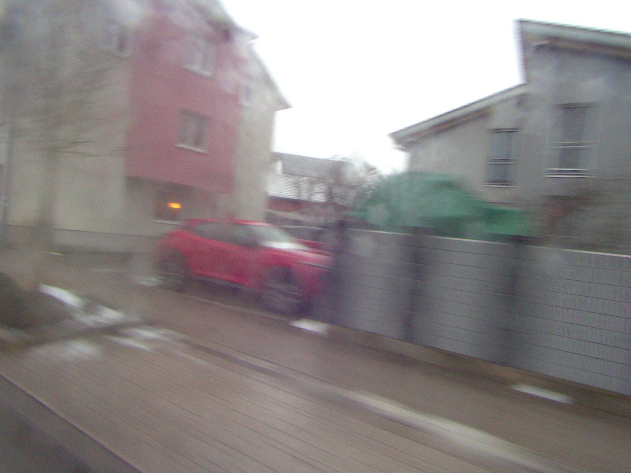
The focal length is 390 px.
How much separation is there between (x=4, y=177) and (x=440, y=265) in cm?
1461

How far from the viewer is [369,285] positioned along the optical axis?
5.37 m

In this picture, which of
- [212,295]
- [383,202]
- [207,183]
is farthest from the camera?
[207,183]

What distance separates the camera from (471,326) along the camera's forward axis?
4.64 metres

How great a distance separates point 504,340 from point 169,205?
45.7 feet

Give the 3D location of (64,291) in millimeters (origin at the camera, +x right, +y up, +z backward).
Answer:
(-3740, -786, -5785)

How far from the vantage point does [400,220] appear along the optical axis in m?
6.66

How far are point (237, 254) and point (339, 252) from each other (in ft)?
8.35

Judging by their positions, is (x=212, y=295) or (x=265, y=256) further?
(x=212, y=295)

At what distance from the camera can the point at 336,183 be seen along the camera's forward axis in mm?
20530

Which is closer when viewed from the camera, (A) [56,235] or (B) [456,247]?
(B) [456,247]

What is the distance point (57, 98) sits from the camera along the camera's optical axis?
199 inches

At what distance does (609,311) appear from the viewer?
3.99 m

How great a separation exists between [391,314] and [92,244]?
12.2m

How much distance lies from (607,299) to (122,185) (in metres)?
14.4

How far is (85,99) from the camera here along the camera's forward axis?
5094 millimetres

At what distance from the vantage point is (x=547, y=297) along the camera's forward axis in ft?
14.0

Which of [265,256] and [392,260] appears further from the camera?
[265,256]

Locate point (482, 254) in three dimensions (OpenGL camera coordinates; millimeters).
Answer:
(1996, -205, -4631)

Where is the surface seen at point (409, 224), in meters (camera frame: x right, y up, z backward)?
(1.52, 0.18, -6.25)

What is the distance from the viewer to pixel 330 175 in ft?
70.5

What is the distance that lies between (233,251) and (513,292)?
485cm

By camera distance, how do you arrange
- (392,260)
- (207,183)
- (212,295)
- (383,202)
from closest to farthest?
(392,260) < (383,202) < (212,295) < (207,183)
